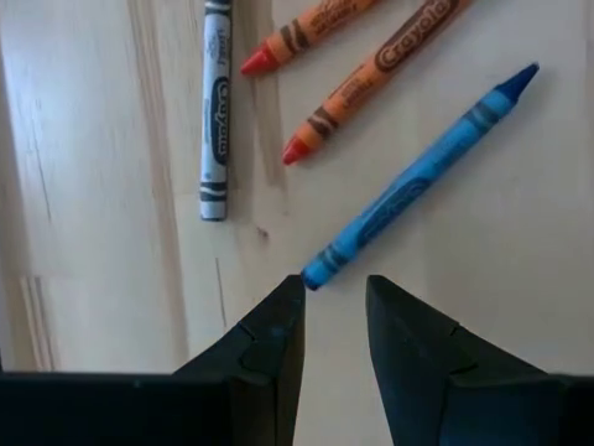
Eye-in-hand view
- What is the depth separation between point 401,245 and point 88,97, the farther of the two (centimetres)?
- approx. 2.6 cm
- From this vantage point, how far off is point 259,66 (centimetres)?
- approx. 13.0 cm
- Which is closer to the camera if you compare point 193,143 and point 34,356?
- point 193,143
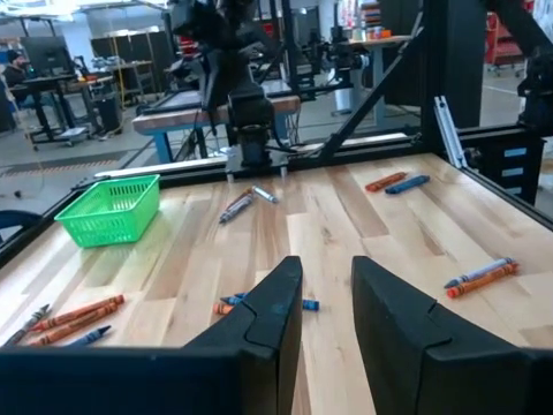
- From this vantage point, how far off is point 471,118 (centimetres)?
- approx. 244.5 cm
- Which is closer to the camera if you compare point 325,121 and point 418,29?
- point 418,29
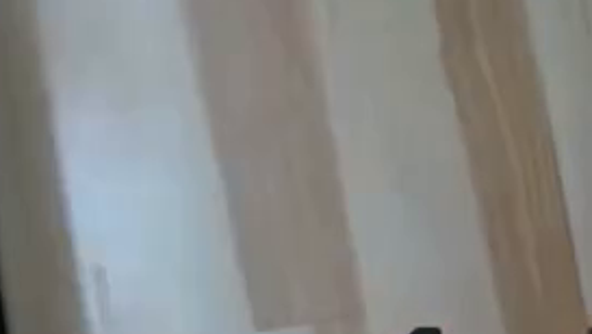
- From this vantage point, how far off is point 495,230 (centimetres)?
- approx. 12.9 cm
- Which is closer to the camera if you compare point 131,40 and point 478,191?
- point 478,191
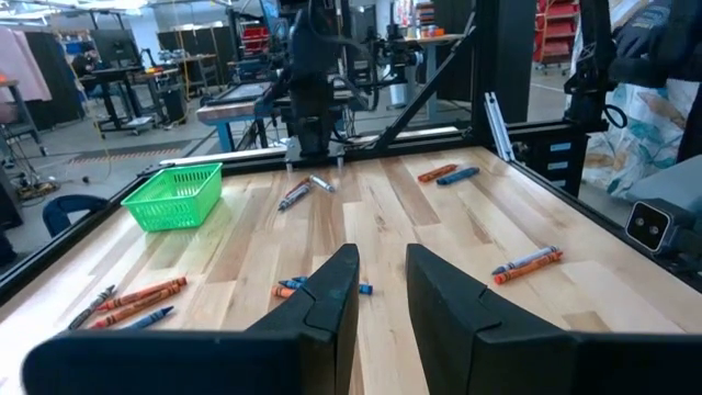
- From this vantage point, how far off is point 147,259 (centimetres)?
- approx. 47.6 cm
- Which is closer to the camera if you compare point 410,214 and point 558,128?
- point 410,214
